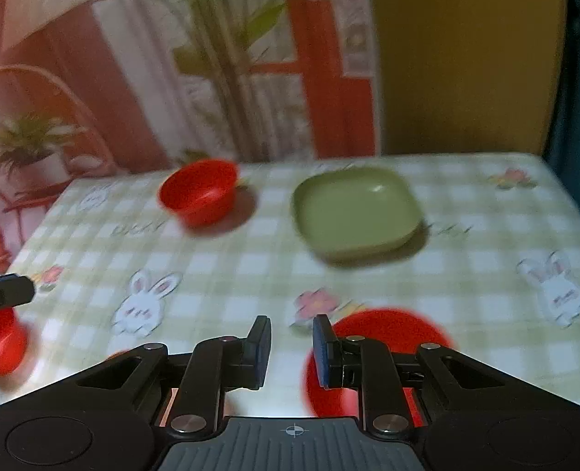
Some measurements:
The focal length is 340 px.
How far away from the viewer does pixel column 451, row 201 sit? approximately 431 mm
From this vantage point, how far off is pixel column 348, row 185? approximately 465 mm
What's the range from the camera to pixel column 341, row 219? approximately 436 mm
